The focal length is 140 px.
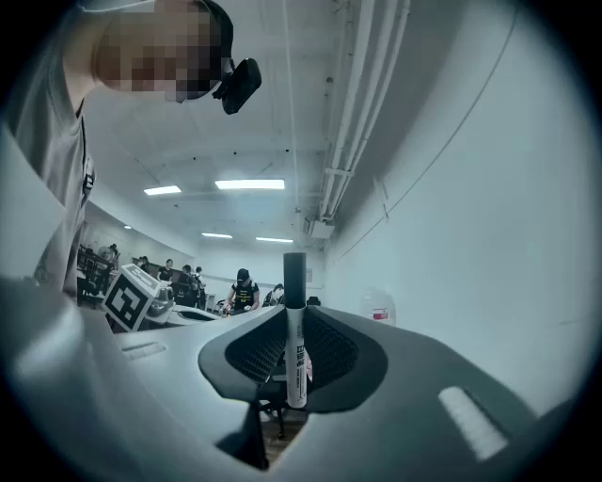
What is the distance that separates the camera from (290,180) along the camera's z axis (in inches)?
117.78

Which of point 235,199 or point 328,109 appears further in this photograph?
point 235,199

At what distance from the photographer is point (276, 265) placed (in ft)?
16.683

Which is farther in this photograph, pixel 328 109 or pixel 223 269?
pixel 223 269

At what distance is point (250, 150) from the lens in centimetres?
233.5

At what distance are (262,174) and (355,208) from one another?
2027mm

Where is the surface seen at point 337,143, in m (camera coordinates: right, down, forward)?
(0.392, -1.001, 1.318)

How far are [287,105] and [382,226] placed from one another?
7.018 ft

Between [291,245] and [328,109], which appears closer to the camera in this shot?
[328,109]

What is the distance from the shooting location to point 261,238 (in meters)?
4.772

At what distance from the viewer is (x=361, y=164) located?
210.3 cm

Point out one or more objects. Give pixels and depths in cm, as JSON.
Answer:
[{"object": "white marker", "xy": [295, 350], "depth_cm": 9.9}]

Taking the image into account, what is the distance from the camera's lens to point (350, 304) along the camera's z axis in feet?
7.559

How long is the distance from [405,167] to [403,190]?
0.726ft

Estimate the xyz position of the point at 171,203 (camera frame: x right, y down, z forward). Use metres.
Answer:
(-4.256, -1.151, 3.717)

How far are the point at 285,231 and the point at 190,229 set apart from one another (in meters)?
3.947

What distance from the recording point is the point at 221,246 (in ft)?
17.358

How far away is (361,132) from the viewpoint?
1134 millimetres
